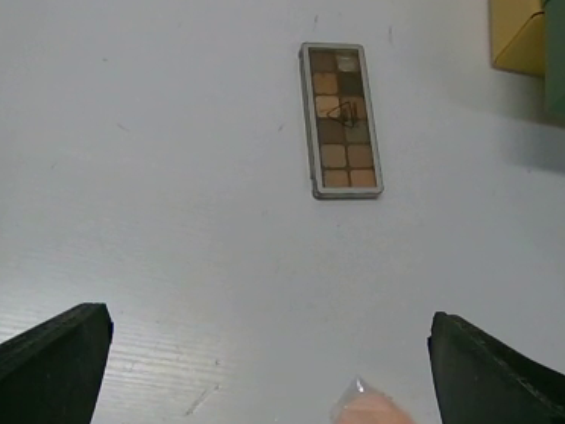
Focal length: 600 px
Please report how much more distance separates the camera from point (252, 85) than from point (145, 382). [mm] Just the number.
90

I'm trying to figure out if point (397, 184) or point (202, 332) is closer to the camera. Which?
point (202, 332)

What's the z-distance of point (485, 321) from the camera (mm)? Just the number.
432

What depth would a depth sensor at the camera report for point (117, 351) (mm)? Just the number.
383

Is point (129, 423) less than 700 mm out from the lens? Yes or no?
Yes

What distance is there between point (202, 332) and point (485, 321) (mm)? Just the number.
206

